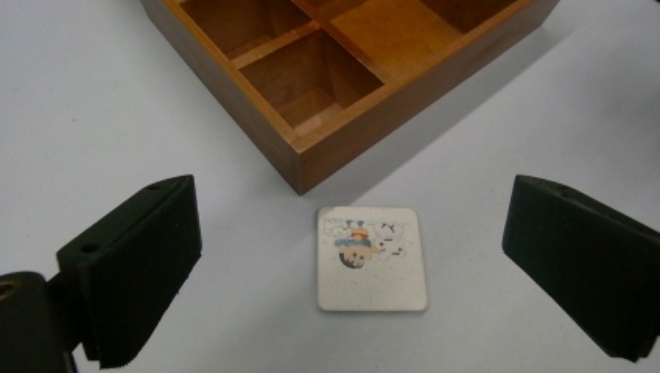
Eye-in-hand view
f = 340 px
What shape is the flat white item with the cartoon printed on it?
Square with rounded corners.
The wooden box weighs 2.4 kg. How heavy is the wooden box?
2.4 kg
Where along the depth axis is the small card @ 372,258, counting from the camera? Report lengths in centimetres.
18.4
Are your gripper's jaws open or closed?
Your gripper's jaws are open, with a wide gap between them.
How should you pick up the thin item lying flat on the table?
Lower your fingers close to the table and grip it gently by its opposite edges.
